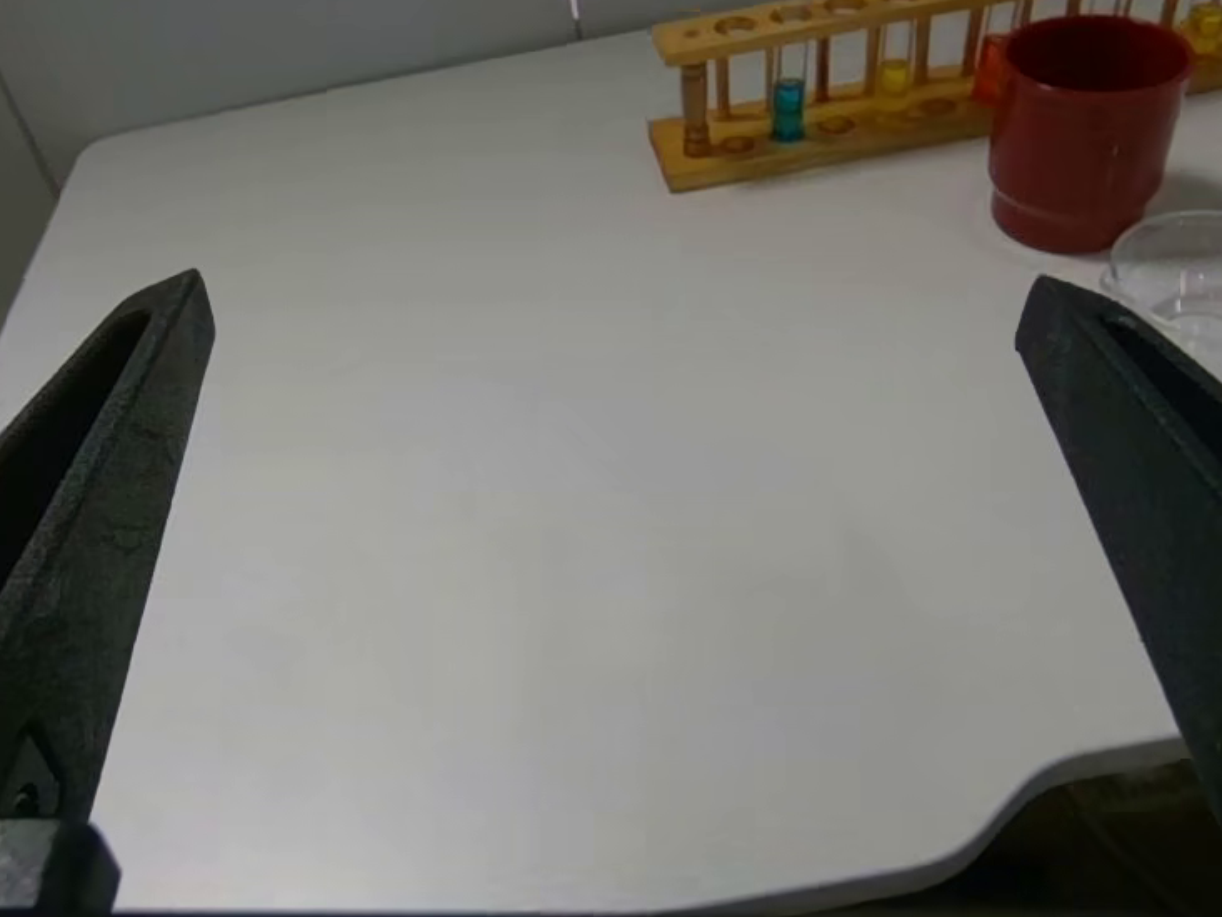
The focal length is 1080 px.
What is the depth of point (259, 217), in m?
0.643
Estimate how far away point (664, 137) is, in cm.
62.1
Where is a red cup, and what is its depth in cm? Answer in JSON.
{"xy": [1092, 180], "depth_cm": 47.9}
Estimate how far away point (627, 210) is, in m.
0.586
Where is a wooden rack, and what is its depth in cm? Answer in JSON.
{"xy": [714, 147], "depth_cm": 60.5}
